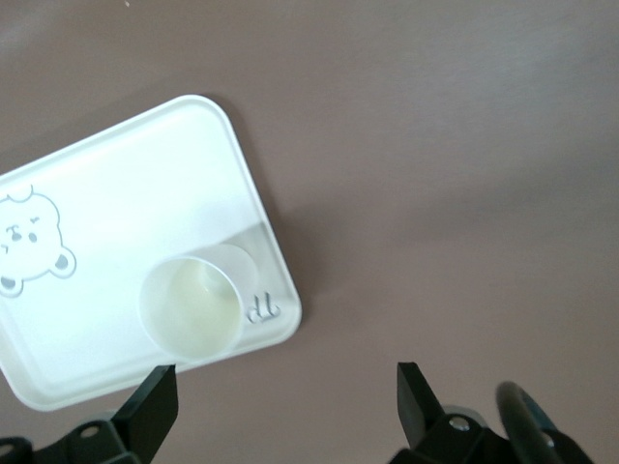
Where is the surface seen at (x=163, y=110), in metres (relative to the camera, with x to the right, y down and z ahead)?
(-0.119, -0.099, 0.299)

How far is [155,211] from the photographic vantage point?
1.056ft

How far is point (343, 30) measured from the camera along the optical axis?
0.923 ft

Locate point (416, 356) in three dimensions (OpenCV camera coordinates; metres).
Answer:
(0.091, 0.107, 0.326)

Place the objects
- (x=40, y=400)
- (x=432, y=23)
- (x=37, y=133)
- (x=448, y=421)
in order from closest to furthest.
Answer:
(x=448, y=421) → (x=432, y=23) → (x=37, y=133) → (x=40, y=400)

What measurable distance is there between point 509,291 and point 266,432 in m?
0.257

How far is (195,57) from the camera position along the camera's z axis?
29.7 cm

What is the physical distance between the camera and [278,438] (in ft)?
1.173

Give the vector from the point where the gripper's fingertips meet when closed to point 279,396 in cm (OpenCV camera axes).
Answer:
(-2.0, 9.3, 18.5)

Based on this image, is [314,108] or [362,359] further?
[362,359]

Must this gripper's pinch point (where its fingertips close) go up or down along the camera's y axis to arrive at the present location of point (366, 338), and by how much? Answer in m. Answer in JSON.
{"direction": "down", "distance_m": 0.033}

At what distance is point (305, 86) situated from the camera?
0.292m

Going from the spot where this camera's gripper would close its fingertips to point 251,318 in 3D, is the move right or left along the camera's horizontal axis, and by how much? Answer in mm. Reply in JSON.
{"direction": "left", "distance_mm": 42}

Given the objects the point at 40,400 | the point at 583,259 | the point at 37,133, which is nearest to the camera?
the point at 583,259

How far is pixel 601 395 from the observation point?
315 mm

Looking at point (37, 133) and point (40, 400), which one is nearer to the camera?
point (37, 133)

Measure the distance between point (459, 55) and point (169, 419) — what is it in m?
0.294

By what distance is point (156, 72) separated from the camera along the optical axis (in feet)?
0.991

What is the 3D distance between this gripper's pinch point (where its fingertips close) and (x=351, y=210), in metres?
0.169

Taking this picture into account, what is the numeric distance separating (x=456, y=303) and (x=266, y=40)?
0.859 feet

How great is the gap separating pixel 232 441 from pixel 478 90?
381mm

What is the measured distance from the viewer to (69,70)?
309mm

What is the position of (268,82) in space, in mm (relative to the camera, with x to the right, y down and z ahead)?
(-34, -119, 295)

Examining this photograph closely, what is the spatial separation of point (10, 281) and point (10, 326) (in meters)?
0.047

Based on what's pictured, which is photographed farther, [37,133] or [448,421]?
[37,133]

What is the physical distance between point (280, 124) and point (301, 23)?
76 millimetres

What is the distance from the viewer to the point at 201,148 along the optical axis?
1.003 ft
